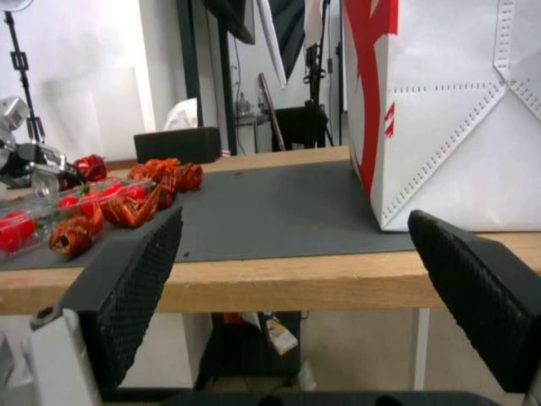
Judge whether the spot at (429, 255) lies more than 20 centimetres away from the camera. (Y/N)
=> N.
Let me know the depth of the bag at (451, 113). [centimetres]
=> 22 centimetres from the camera.
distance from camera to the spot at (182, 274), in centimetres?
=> The depth is 23 centimetres.
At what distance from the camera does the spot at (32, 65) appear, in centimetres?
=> It's about 90 centimetres away.
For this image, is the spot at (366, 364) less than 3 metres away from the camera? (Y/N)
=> Y.
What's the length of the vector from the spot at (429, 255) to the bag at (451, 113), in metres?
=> Somewhere around 0.16 metres.
